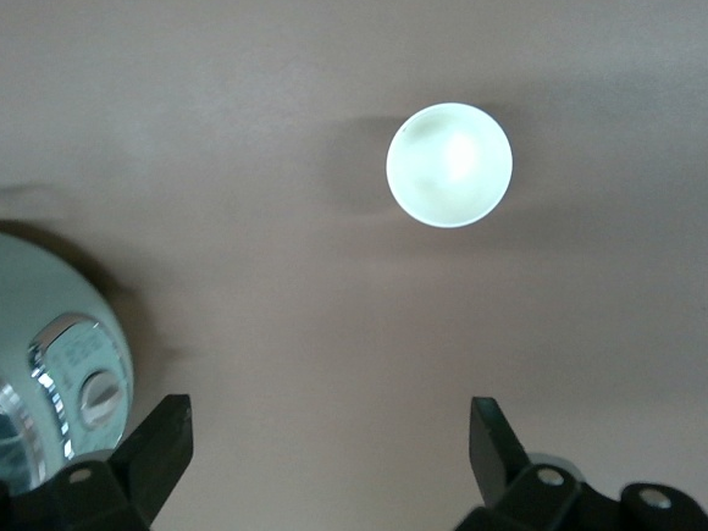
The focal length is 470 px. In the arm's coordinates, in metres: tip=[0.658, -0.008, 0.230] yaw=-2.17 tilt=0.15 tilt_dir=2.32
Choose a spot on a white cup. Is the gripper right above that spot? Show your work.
White cup: at (449, 164)
Going straight down, the gripper lands at: (356, 252)
Offset right in the picture ~ 0.073 m
Offset up in the picture ~ 0.072 m
Picture right, in the arm's axes = (cos(yaw), sin(yaw)) = (cos(-2.17), sin(-2.17)) = (-0.564, -0.826)
Picture up, in the arm's axes = (-sin(yaw), cos(yaw)) = (0.826, -0.564)
Move = offset right * picture right + offset up * picture up = 0.073 * (-0.564, -0.826) + 0.072 * (0.826, -0.564) = (0.018, -0.101) m
Target = tip + move = (0.658, -0.008) + (0.018, -0.101) = (0.676, -0.109) m
Distance to move = sqrt(0.018**2 + (-0.101)**2) = 0.103 m
Lined up (within 0.02 m)? 0.103 >= 0.02, so no
